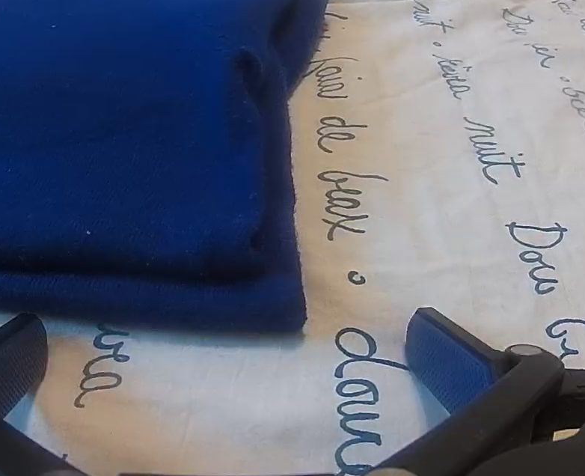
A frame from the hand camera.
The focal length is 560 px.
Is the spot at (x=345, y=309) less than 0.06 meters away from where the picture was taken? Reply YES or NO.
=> NO
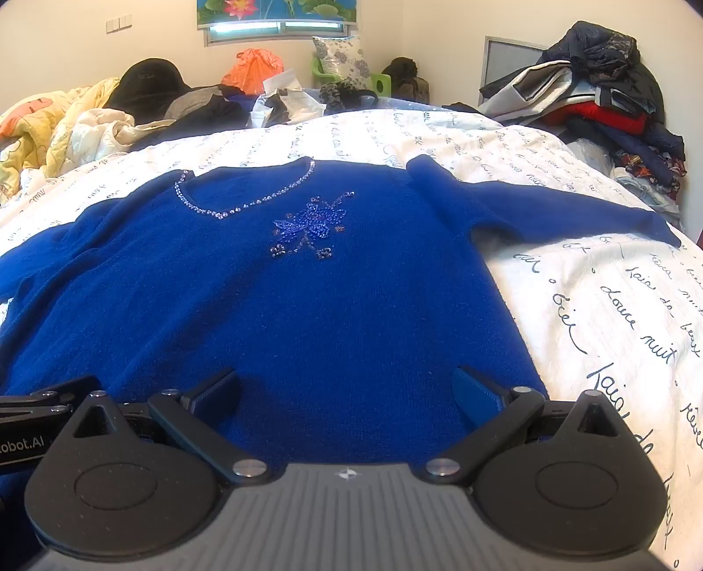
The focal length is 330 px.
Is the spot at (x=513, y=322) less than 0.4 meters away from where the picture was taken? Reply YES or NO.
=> YES
